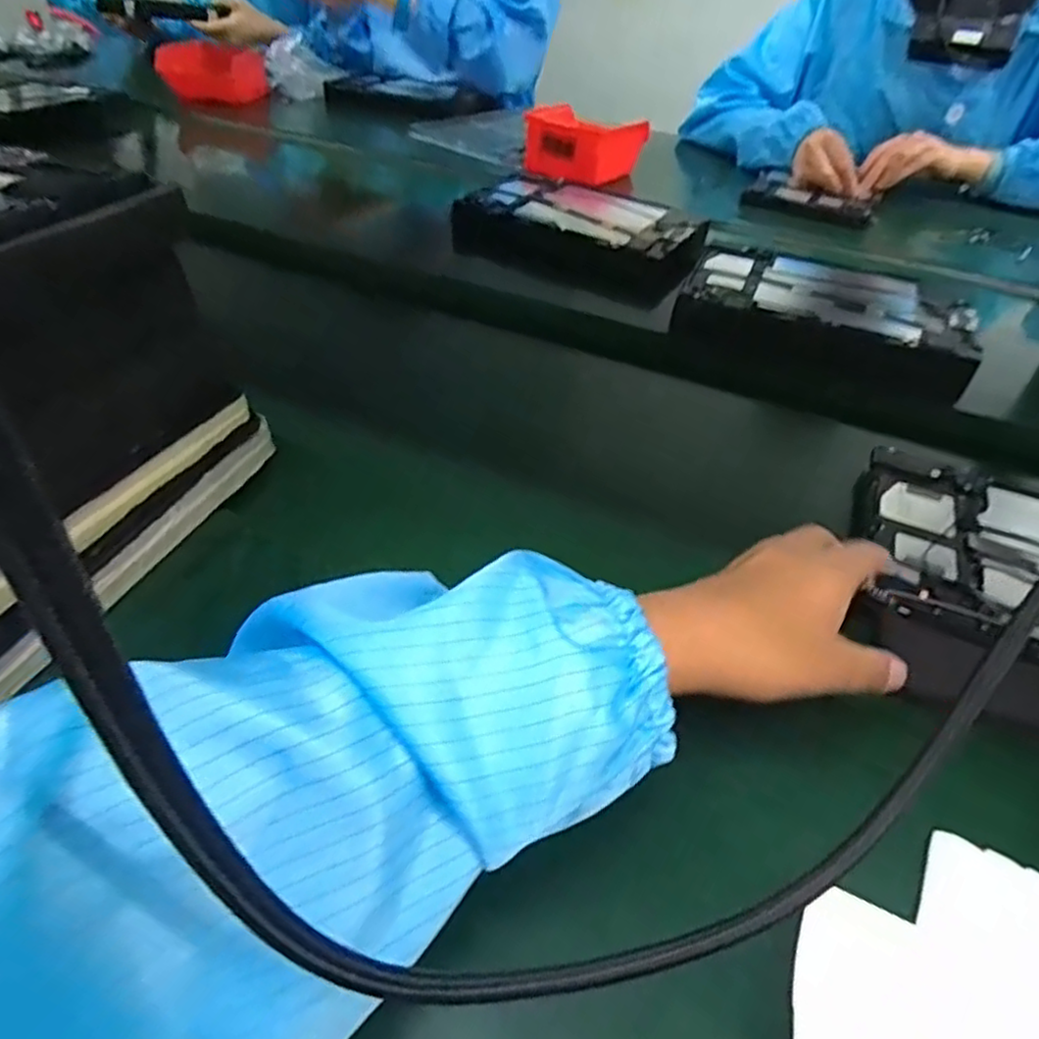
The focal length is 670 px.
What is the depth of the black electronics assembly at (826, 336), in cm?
60.0
